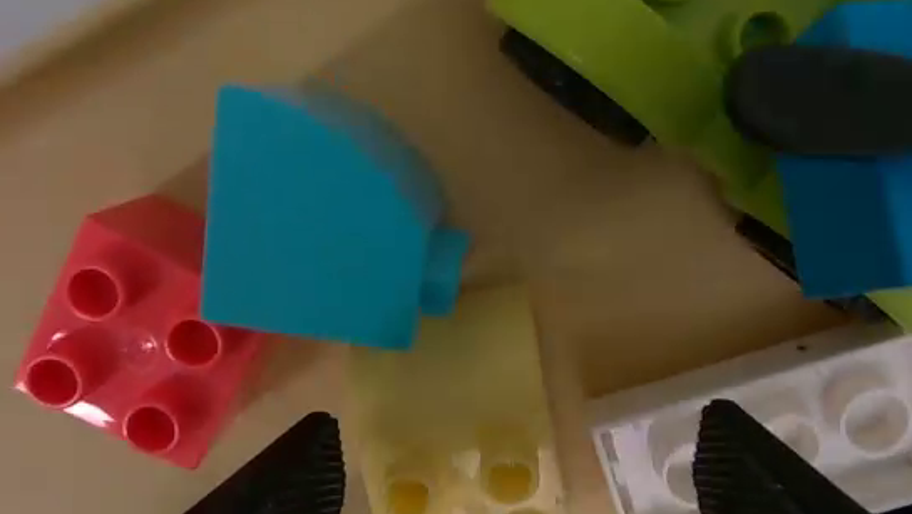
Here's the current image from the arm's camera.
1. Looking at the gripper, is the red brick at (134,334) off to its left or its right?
left
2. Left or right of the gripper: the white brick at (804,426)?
right
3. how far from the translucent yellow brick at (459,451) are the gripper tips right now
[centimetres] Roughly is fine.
2 centimetres
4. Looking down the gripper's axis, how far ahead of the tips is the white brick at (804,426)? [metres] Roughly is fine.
0.02 metres
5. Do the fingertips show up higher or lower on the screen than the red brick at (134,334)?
lower
